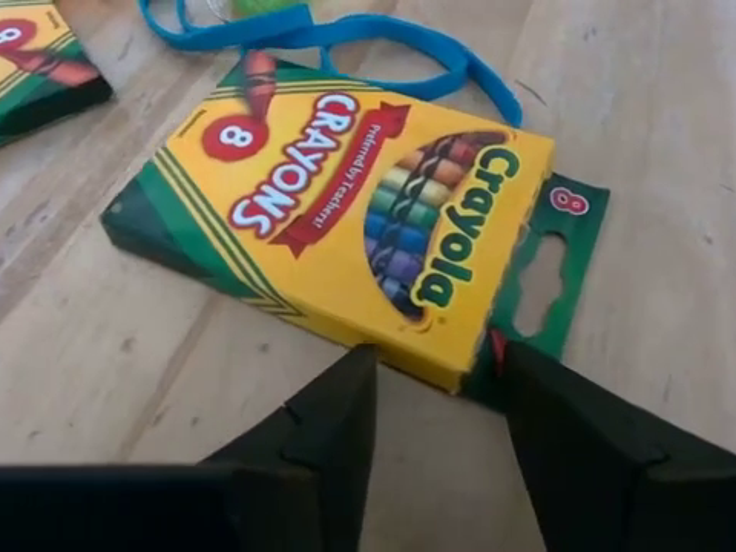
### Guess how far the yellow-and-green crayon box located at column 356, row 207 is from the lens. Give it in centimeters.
11.0 cm

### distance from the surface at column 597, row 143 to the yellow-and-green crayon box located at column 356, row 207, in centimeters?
6.9 cm

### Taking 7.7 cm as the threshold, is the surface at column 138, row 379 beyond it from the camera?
yes

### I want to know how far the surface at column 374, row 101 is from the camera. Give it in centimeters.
12.6 cm

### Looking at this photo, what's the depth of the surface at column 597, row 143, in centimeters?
12.9 cm

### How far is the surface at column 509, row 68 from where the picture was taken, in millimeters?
145 mm

